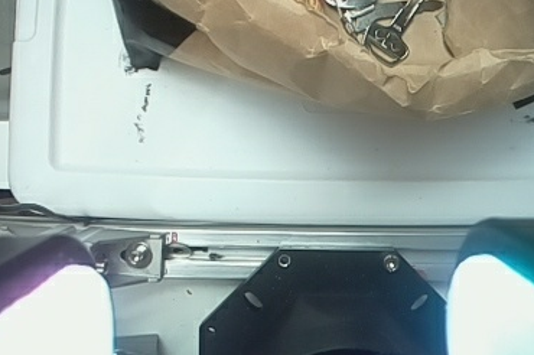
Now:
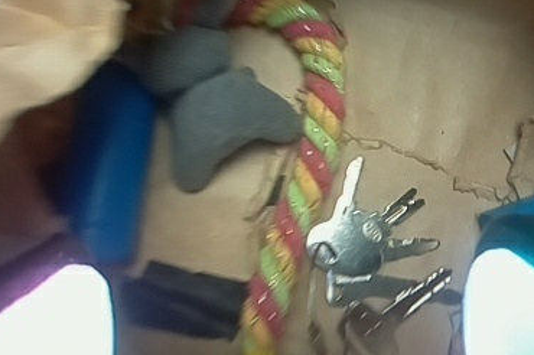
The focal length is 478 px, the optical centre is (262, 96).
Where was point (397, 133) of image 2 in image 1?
out of view
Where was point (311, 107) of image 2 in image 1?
out of view
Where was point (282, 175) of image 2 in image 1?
out of view
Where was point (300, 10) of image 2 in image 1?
out of view
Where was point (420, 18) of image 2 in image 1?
out of view
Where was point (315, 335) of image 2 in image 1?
hidden
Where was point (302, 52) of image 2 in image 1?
out of view
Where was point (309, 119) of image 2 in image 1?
out of view
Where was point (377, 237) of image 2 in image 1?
out of view
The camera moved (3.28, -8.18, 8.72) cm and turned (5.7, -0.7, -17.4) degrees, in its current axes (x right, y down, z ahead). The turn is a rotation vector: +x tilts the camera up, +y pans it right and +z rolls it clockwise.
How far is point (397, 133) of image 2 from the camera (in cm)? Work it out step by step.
Match in image 1: out of view, so can't triangulate
Estimated depth ≈ 21.9 cm
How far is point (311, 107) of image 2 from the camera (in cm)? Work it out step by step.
Match in image 1: out of view, so can't triangulate
Estimated depth ≈ 20.4 cm
